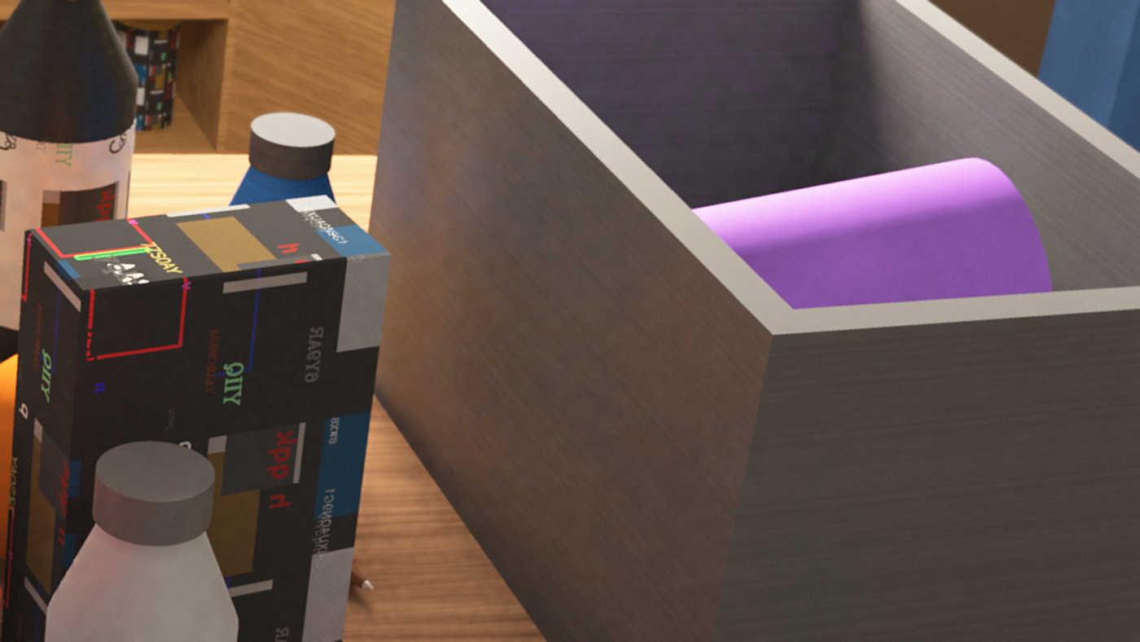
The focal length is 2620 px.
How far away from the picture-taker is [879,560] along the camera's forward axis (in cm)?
78.9

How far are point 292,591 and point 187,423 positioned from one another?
0.073 meters

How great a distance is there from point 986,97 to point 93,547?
1.387 ft

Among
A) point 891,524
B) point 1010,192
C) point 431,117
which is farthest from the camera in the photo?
point 431,117

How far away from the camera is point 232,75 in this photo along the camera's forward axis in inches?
104.70

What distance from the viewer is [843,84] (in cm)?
104.9

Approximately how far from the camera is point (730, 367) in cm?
75.5

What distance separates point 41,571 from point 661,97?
15.41 inches

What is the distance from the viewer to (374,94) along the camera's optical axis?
8.396ft

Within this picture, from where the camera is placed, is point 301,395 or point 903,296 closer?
point 301,395

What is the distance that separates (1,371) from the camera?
2.824ft

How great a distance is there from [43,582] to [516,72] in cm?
25.9

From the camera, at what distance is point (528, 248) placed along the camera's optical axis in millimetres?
880

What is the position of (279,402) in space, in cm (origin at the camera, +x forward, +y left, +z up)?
(71.8, 7.9, -2.2)

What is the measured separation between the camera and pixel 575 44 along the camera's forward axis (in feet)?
3.284

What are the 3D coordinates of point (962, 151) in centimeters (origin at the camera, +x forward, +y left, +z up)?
(97.4, -14.6, 6.3)

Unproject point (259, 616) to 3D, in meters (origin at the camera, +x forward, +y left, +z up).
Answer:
(0.750, 0.089, -0.084)

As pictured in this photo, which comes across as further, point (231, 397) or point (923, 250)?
point (923, 250)

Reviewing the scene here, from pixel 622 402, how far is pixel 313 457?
0.410 ft

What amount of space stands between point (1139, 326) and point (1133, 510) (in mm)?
68

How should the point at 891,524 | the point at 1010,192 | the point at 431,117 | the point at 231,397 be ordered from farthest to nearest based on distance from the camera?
the point at 431,117
the point at 1010,192
the point at 891,524
the point at 231,397

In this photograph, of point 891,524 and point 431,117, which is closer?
point 891,524

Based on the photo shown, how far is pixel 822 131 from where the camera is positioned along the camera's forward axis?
3.498ft
